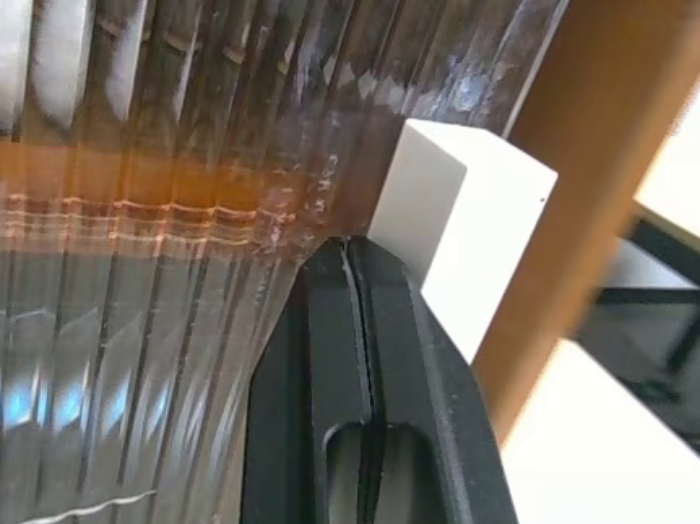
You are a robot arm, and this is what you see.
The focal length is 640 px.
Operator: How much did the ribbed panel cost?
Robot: I can't tell its price from a photo.
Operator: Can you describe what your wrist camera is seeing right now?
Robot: My closed black gripper is pointing toward a white block-shaped piece beside a ribbed, see-through panel. A brown, wood-coloured strip runs along the right side, with a blurry background beyond it.
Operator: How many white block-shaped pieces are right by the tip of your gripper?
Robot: There is one.
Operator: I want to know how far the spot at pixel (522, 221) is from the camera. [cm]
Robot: Close to 9.6 centimetres.
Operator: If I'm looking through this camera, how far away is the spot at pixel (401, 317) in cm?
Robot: The depth is 9.0 centimetres.
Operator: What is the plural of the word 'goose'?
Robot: Geese
